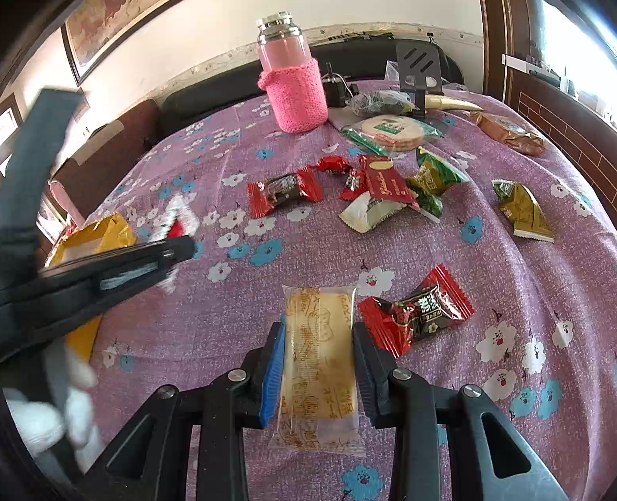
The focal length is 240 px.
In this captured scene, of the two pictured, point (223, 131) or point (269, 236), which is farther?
point (223, 131)

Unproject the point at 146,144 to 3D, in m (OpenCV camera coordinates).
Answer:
(-1.098, -0.737, 1.263)

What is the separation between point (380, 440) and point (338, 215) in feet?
0.516

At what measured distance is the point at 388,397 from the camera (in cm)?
6.5

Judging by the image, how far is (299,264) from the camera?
167mm

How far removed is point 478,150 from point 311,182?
198mm

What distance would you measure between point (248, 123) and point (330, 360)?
437 millimetres

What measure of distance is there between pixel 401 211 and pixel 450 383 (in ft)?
0.420

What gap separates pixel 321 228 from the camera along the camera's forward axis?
18.4 centimetres

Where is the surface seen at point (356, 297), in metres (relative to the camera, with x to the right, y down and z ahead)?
(0.029, 0.028, 0.140)

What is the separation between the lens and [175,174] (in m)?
0.338

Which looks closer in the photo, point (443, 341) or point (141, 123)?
point (443, 341)

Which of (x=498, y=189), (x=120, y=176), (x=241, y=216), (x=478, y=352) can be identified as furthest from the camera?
(x=120, y=176)

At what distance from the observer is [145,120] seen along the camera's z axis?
1.221 m

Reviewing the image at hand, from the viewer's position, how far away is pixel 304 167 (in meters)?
0.219

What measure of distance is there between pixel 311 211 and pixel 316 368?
129 millimetres

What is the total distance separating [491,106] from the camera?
0.290 metres

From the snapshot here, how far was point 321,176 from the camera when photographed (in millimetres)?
221

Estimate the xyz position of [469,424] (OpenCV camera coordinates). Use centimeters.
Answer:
(4.5, 4.8, 4.3)

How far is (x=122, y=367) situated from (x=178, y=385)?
0.069 meters

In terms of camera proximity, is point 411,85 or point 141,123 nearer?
point 411,85

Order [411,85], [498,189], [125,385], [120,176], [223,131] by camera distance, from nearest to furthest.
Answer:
[125,385] < [498,189] < [411,85] < [223,131] < [120,176]

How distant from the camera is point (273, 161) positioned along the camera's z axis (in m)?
0.266
